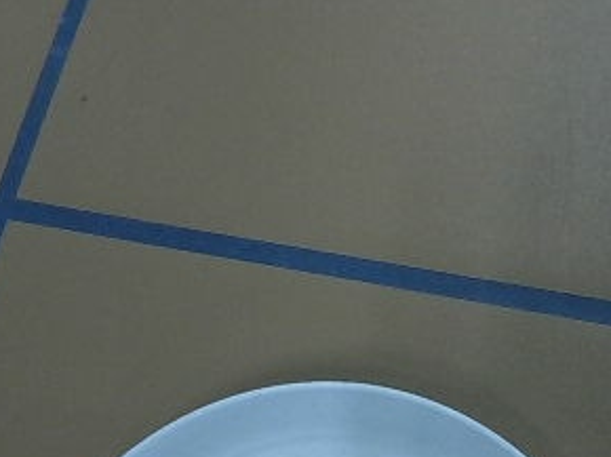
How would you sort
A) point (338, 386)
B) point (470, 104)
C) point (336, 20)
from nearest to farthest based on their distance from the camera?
point (338, 386) < point (470, 104) < point (336, 20)

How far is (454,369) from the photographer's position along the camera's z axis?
383 mm

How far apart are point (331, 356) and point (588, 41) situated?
0.176 meters

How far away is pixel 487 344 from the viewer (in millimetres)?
383

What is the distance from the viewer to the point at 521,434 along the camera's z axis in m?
0.367

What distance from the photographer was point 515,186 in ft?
1.322

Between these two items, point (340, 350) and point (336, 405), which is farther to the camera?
point (340, 350)

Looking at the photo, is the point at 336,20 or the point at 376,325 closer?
the point at 376,325

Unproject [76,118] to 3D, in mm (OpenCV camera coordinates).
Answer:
(-101, -48, 464)

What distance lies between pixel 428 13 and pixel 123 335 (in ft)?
0.636

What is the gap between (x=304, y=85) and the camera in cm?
44.4

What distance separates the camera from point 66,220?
446 millimetres

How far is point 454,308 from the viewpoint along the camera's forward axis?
1.285ft

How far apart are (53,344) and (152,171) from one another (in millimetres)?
85

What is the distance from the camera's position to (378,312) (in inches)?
15.67

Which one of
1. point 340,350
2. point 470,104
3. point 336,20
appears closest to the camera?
point 340,350

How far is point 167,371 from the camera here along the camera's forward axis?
1.344 feet

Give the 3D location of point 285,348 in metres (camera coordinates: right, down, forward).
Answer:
(-0.008, 0.049, 0.401)

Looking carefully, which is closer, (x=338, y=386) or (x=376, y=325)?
(x=338, y=386)

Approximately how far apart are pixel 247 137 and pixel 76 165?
7.8 cm

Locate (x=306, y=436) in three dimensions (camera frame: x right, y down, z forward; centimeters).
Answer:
(0.0, 7.9, 37.0)

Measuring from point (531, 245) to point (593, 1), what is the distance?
0.384ft

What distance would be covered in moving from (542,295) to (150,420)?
0.547 ft
